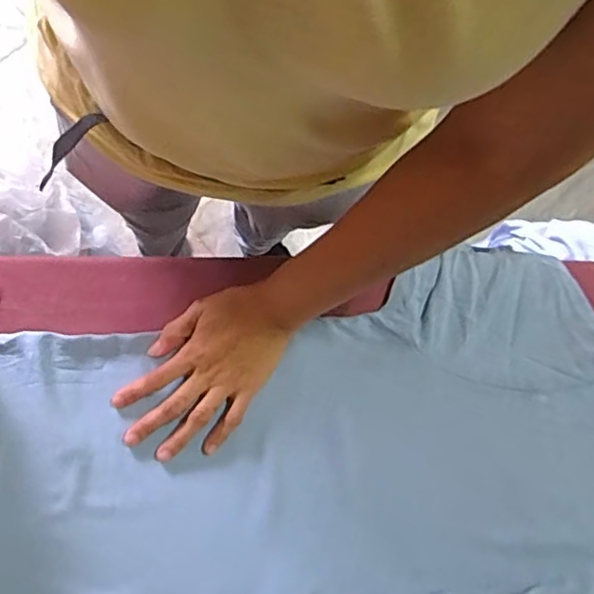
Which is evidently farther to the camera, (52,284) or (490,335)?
(490,335)

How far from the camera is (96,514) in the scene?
1.653ft

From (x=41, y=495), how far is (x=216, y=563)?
161 mm

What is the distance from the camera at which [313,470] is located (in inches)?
21.75

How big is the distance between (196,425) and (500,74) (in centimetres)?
36.4

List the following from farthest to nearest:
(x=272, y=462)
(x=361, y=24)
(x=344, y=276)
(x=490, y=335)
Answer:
1. (x=490, y=335)
2. (x=272, y=462)
3. (x=344, y=276)
4. (x=361, y=24)

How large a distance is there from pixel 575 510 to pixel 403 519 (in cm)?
14.8

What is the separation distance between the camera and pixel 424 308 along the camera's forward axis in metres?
0.606

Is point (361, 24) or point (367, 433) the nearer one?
point (361, 24)

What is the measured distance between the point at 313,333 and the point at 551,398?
0.220m

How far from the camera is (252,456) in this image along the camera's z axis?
543mm

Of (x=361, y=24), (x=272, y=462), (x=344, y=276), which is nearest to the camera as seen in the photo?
(x=361, y=24)

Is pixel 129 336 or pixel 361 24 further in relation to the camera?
pixel 129 336

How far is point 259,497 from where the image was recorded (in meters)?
0.537

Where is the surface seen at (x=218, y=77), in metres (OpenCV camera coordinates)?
(-0.042, -0.111, 0.306)

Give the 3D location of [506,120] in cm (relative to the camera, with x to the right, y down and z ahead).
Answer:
(11.3, -10.0, 37.5)

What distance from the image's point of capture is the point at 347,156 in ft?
1.507

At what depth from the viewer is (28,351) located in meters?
0.514

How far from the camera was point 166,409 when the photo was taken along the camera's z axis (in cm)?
52.3

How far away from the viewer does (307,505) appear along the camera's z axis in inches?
21.42

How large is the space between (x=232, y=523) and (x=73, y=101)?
1.256ft

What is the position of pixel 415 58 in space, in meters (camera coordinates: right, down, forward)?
(0.046, -0.099, 0.267)

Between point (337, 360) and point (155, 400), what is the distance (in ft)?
0.559
